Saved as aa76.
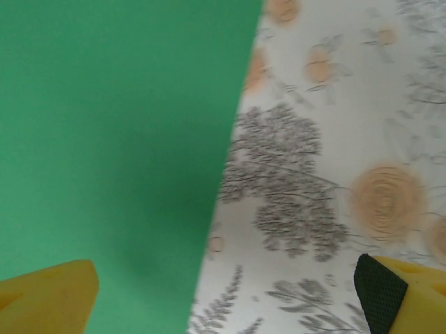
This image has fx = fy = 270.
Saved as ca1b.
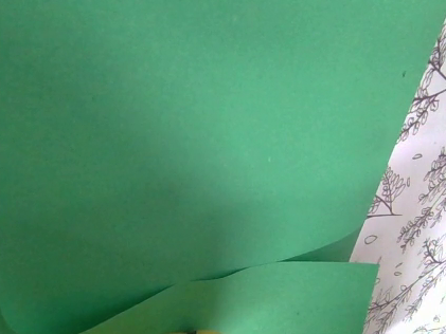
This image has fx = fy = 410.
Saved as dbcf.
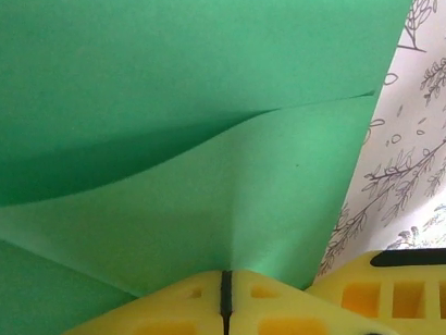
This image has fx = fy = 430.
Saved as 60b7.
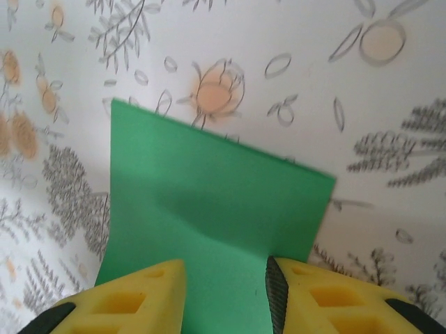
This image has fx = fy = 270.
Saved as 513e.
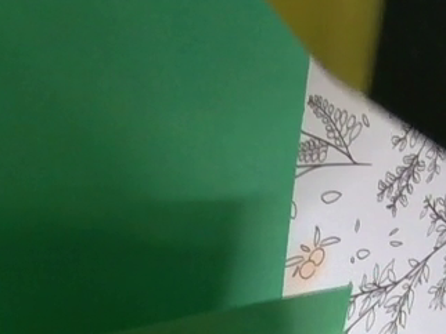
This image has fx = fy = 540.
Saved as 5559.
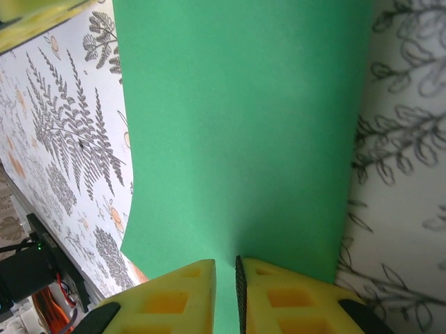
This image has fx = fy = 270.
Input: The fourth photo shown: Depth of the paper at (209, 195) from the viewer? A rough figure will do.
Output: around 10 cm
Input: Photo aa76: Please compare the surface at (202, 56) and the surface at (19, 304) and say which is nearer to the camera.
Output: the surface at (19, 304)
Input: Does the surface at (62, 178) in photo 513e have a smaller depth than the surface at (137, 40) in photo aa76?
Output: yes
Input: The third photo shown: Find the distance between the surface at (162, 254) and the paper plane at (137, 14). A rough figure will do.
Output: around 5 cm
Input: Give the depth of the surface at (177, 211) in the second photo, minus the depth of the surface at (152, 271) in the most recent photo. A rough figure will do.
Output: -7 cm
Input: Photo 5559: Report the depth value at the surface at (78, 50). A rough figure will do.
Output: around 12 cm
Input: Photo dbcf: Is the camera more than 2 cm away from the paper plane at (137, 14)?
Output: yes
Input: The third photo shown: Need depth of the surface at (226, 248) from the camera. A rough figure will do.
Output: around 9 cm
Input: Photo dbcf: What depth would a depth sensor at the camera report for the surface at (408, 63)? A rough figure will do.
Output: around 10 cm
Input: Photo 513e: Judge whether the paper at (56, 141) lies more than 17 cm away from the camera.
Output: no
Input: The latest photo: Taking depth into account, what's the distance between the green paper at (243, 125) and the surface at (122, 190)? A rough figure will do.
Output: around 10 cm
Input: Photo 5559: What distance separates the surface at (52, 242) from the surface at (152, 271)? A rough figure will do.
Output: around 31 cm
